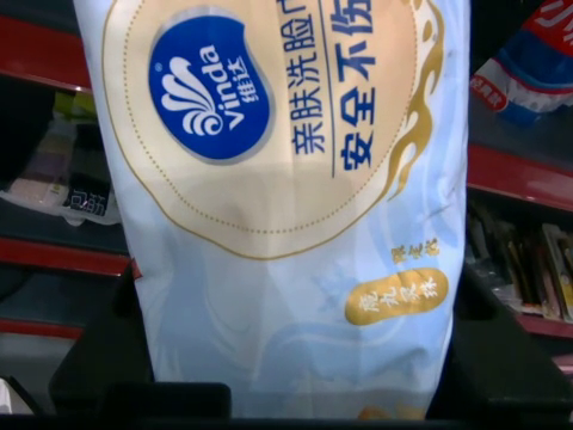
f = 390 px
closest to cam between the spot at (85, 194) and the spot at (6, 355)?
1) the spot at (85, 194)
2) the spot at (6, 355)
Answer:
1
Which of these two is further from the camera: the spot at (562, 167), the spot at (98, 220)?
1) the spot at (98, 220)
2) the spot at (562, 167)
Answer:
1
From the camera, how far is the spot at (103, 180)?
1) 0.292 m
2) 0.615 m
3) 0.066 m
4) 0.138 m
Answer:
2
Quick one: depth of the spot at (57, 43)?
1) 0.490 m
2) 0.274 m
Answer:
2
Find the depth of the spot at (543, 154).
1) 0.754 m
2) 0.432 m
Answer:
2
For the log: distance between the spot at (543, 154) and the spot at (57, 43)?
1) 0.467 m
2) 1.000 m
3) 0.684 m
4) 1.462 m
Answer:
1
What's the length of the vector from the spot at (562, 167) to the spot at (6, 355)?
1) 0.280 m
2) 1.153 m
3) 0.568 m
Answer:
2
